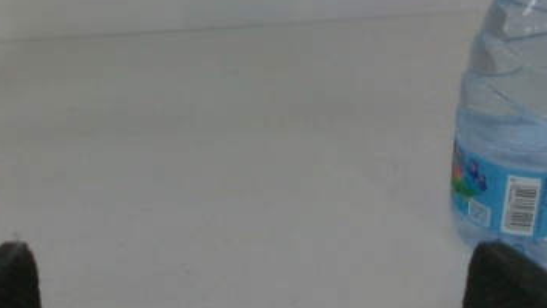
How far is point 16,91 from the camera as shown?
1.796 feet

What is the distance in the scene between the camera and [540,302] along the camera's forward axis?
9.9 cm

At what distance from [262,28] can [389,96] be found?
168 mm

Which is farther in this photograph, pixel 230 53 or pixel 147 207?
pixel 230 53

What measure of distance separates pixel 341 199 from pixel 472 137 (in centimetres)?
10.0

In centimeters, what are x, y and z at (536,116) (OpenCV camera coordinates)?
(11.1, -1.6, 30.9)

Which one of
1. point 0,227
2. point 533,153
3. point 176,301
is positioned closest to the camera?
point 533,153

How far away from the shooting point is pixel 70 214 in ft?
1.334

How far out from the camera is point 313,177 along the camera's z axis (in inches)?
16.88

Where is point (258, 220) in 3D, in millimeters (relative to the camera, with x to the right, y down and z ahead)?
(-9, 38, 395)

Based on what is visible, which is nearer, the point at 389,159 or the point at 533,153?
the point at 533,153

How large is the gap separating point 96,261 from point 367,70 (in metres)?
0.273

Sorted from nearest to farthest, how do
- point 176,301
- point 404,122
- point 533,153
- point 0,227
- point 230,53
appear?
point 533,153 → point 176,301 → point 0,227 → point 404,122 → point 230,53

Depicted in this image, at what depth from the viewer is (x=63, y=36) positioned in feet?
2.098

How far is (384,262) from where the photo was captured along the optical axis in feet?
1.195

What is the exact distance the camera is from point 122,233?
38.9 centimetres

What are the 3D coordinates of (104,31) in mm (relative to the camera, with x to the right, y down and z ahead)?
(-158, -115, 636)

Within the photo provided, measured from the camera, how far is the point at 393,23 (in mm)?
623

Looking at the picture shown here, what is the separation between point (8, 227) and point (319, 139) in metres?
0.204

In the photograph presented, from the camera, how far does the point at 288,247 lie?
37.7 cm

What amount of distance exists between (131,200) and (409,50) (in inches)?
10.95

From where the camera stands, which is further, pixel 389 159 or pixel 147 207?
pixel 389 159

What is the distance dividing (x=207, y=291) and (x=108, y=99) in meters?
0.231
